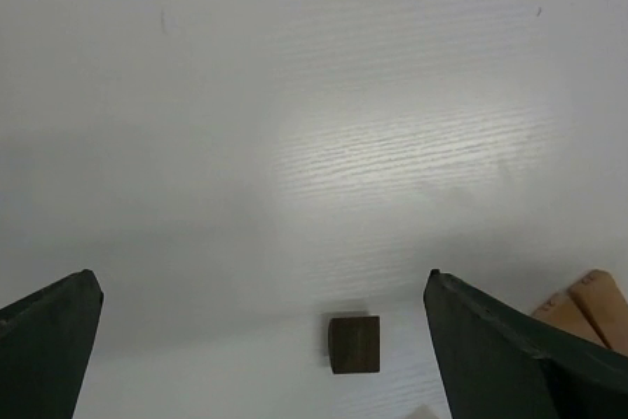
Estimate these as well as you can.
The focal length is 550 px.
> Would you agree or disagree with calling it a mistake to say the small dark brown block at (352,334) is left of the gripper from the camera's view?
agree
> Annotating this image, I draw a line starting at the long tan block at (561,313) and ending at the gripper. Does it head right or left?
left
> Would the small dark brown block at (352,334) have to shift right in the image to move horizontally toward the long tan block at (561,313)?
yes
